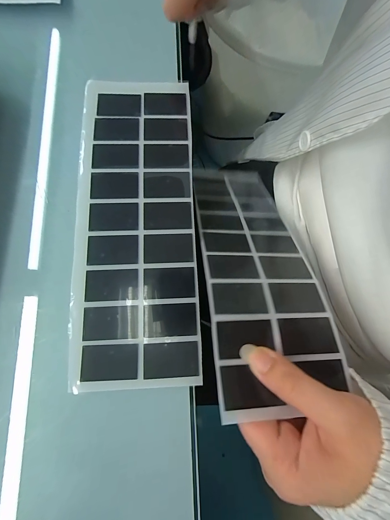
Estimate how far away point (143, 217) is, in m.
0.204
